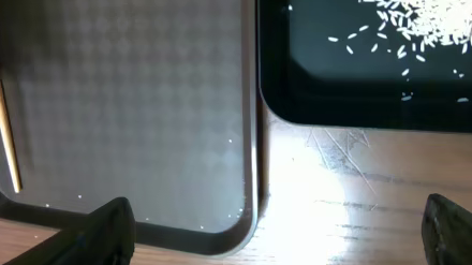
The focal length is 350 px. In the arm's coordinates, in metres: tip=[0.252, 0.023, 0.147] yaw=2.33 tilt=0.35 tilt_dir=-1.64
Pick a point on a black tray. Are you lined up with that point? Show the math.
Black tray: at (328, 86)
Going straight down, the gripper lands at: (320, 122)
Error right in the image ≈ 0.002 m
Error up in the image ≈ 0.018 m
Image right, in the arm's axes = (cos(yaw), sin(yaw)) = (cos(2.33), sin(2.33)) = (-0.688, 0.725)
Image up, in the arm's axes = (-sin(yaw), cos(yaw)) = (-0.725, -0.688)
Move = error right * image right + error up * image up = 0.002 * (-0.688, 0.725) + 0.018 * (-0.725, -0.688) = (-0.014, -0.011) m
Target = tip + move = (0.252, 0.023) + (-0.014, -0.011) = (0.238, 0.012) m
Length of the move = sqrt((-0.014)^2 + (-0.011)^2) = 0.018 m
Lined up (within 0.02 m)? 0.018 < 0.02, so yes
